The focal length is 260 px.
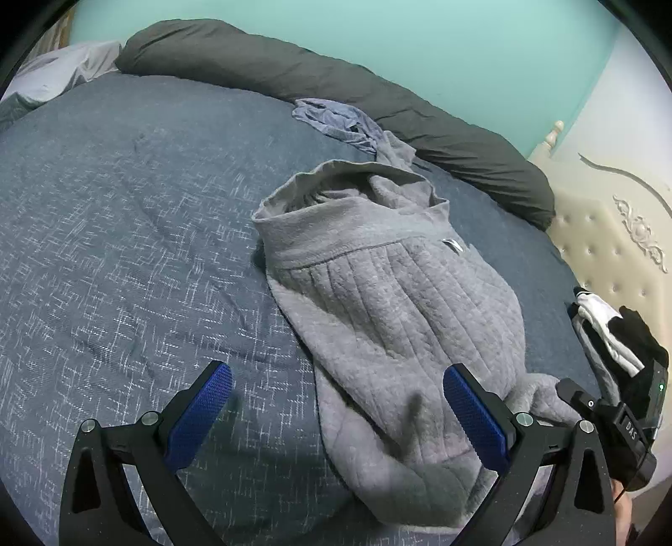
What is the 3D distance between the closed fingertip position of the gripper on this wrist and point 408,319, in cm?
5.8

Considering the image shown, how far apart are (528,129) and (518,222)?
643 mm

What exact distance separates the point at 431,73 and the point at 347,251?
44.48 inches

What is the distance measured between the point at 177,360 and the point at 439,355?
0.175 m

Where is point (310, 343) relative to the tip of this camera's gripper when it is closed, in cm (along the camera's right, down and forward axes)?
(-2.0, 0.9, 4.8)

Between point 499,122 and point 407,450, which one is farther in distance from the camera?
point 499,122

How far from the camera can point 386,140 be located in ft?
1.733

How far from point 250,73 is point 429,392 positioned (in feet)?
2.610

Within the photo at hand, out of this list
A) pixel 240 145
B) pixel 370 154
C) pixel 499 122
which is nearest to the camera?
pixel 240 145

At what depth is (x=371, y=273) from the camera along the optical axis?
6.53 inches

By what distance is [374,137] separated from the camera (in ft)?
1.879

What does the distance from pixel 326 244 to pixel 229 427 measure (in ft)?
0.461

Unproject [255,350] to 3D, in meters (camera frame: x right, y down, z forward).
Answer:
(-0.059, 0.048, 0.172)

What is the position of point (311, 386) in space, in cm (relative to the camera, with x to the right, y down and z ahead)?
(-1.9, 7.5, 17.4)

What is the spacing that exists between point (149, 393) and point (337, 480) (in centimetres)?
13.8

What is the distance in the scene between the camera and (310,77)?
545 millimetres

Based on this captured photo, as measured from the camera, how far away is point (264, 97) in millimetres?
536

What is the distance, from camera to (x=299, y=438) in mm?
148

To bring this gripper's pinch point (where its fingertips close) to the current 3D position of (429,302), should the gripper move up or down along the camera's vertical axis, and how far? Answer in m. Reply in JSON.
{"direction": "up", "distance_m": 0.022}

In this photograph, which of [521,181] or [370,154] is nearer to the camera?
[370,154]

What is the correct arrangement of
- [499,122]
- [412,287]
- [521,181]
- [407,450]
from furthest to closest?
[499,122]
[521,181]
[412,287]
[407,450]

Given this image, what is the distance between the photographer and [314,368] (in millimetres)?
181

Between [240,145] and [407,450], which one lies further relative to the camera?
[240,145]

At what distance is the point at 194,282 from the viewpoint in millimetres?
179

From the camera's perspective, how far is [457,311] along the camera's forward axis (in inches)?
6.32

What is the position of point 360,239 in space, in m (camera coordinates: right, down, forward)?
(0.015, -0.029, 0.172)

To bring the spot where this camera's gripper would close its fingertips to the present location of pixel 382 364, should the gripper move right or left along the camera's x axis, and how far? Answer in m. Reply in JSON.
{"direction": "right", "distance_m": 0.029}
